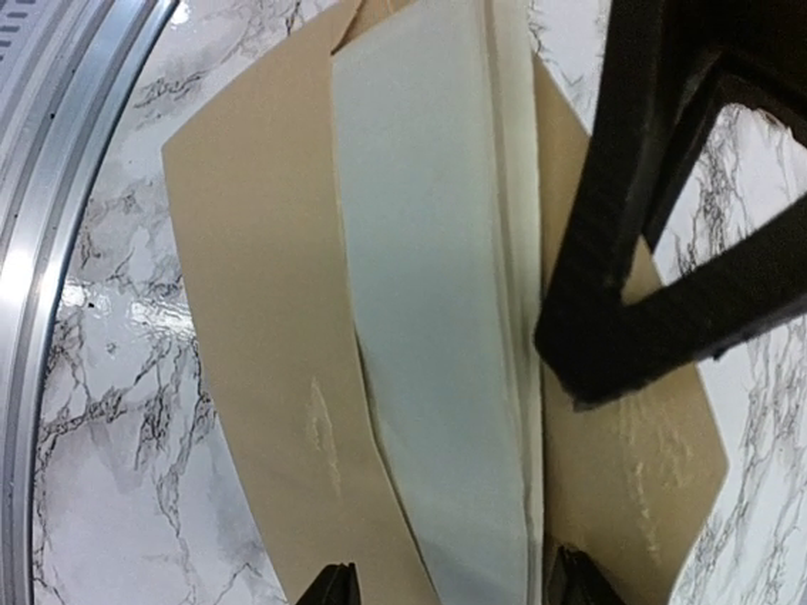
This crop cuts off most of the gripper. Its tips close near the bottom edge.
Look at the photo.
Prompt: Left of the end effector or right of it, where's the envelope at x=634, y=469? Format: JSON
Response: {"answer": "right"}

Prompt: up or down in the picture so the gripper points at the envelope at x=634, y=469
Format: JSON
Response: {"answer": "up"}

